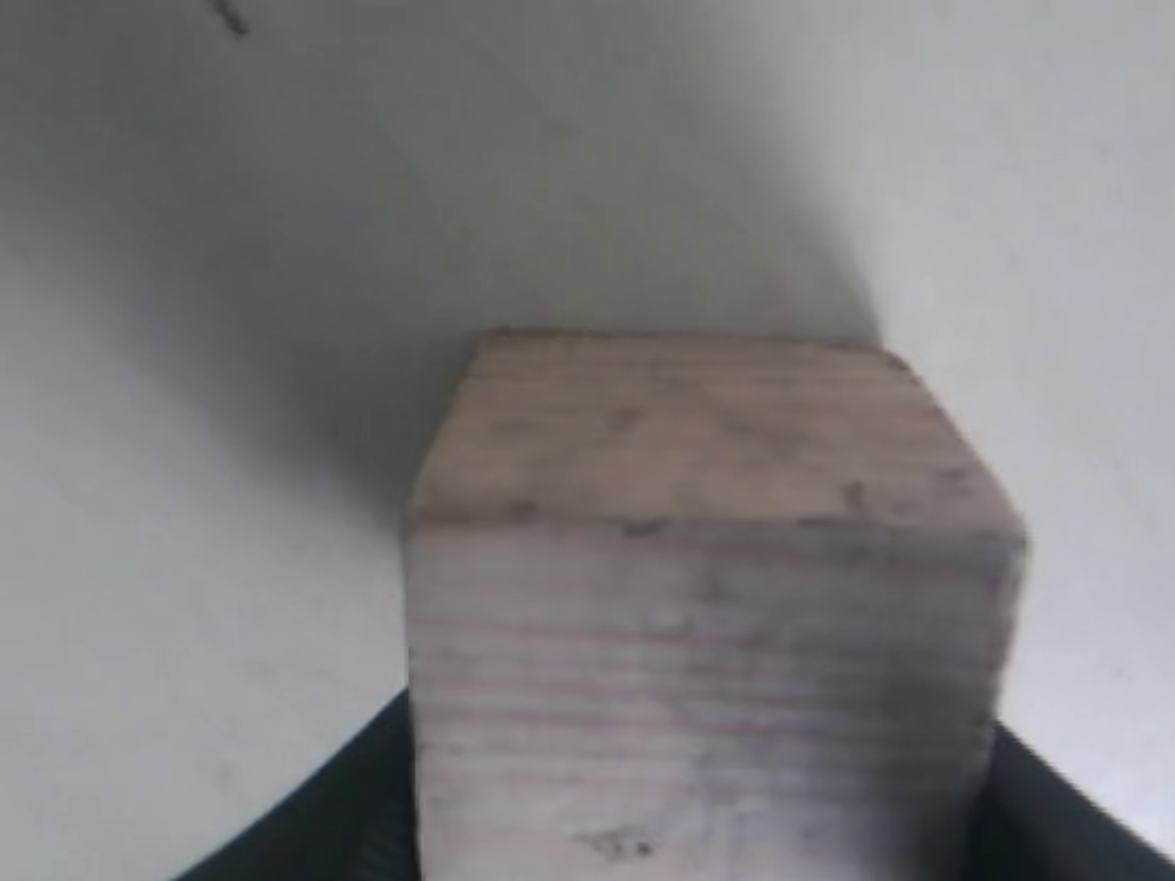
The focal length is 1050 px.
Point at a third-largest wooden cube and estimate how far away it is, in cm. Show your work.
Position in the image: (703, 660)
Opposite edges: (410, 650), (1006, 656)
Size in pixels = √((1006 − 410)² + (656 − 650)²) = 596 px
True size ≈ 4.9 cm
Depth = focal length × true size ÷ size in pixels = 1050 × 4.9 ÷ 596 = 8.6 cm
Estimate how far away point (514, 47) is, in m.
0.114
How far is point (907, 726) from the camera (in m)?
0.090
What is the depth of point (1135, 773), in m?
0.166
